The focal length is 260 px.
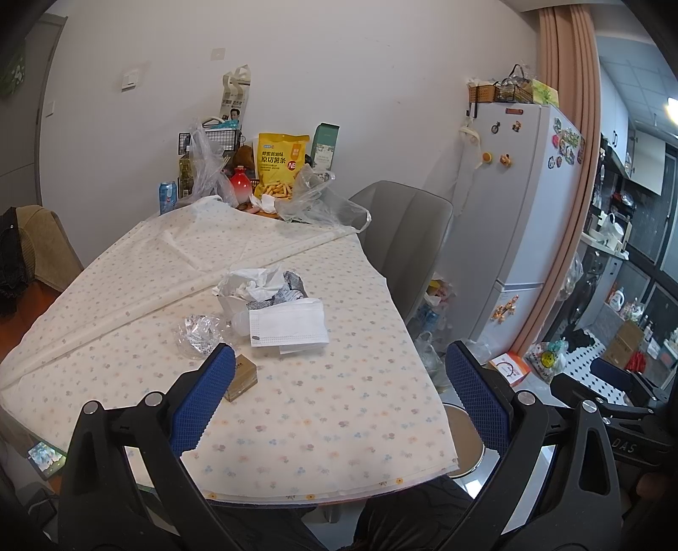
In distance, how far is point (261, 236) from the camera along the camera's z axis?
2.192 feet

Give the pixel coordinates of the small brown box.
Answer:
(241, 377)

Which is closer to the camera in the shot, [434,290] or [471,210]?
[471,210]

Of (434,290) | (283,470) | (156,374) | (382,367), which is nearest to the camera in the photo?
(283,470)

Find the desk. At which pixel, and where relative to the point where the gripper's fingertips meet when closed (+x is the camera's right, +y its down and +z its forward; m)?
(322,407), offset (-0.019, 0.120, 0.136)

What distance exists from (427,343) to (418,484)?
1003mm

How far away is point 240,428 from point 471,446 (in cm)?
66.7

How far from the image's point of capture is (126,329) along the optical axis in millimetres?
290

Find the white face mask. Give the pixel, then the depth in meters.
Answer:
(290, 329), 0.309 meters

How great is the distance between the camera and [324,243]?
0.692 m

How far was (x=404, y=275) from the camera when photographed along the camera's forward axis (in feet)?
2.959

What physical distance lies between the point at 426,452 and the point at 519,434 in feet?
0.779

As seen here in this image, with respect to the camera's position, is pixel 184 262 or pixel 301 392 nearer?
pixel 301 392

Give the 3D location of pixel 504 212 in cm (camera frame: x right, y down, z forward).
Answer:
(75.0, -26.7, 99.2)

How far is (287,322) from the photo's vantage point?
0.313 meters

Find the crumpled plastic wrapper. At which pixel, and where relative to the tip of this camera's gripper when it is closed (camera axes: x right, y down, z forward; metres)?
(197, 335), offset (-0.186, 0.050, 0.169)

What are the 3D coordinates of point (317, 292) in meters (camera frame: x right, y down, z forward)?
(-0.039, 0.039, 0.477)

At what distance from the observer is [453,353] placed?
0.331ft

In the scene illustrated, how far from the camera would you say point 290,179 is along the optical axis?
0.941 meters

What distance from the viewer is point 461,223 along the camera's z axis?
4.188 feet

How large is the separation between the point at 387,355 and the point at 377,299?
0.485 feet
